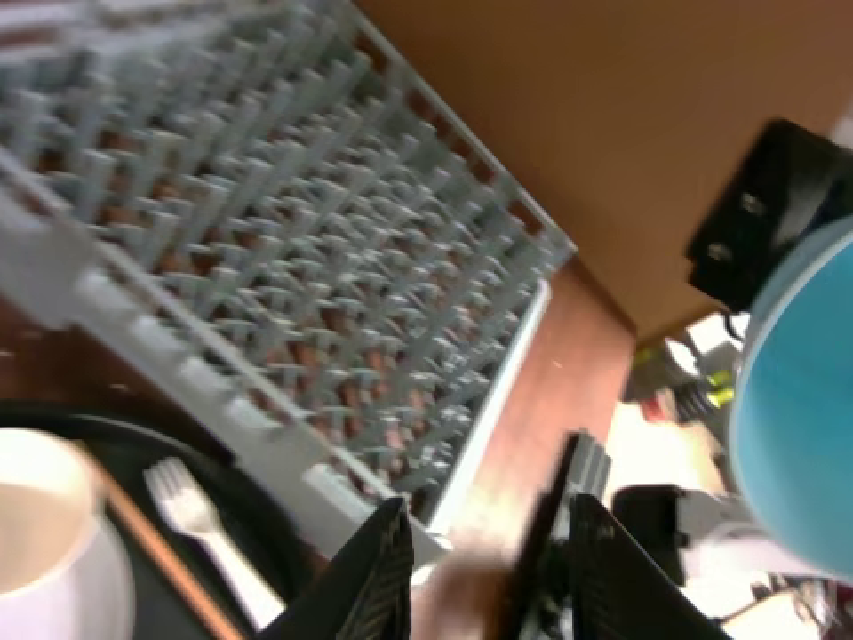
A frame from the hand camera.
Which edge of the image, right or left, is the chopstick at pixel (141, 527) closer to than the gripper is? Left.
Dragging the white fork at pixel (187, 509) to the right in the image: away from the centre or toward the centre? Toward the centre.
